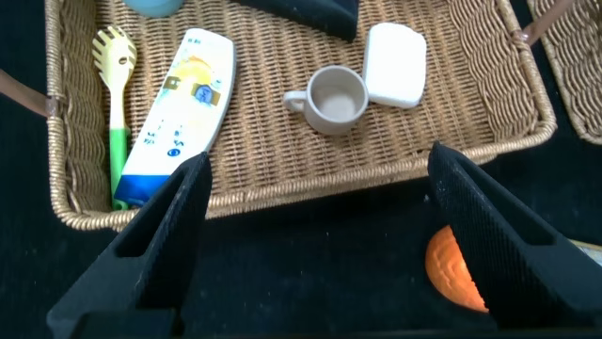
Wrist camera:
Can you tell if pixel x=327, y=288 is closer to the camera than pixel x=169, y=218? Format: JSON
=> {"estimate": false}
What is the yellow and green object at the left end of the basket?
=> It is a slotted spoon or spork-like utensil with a green handle.
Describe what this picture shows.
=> A gripper's two black fingers reach over a dark surface toward a wicker basket holding a spoon-like utensil, a white and blue tube, a small cup and a white object, with an orange object outside it on the right.
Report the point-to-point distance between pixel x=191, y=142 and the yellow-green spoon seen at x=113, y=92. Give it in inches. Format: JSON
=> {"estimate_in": 3.7}
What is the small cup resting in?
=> A wicker basket.
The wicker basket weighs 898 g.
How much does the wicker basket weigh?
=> The wicker basket weighs 898 g.
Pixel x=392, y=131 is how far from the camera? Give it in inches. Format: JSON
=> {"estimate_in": 12.2}
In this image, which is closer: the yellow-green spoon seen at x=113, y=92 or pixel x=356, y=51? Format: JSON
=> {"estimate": "yellow-green spoon seen at x=113, y=92"}
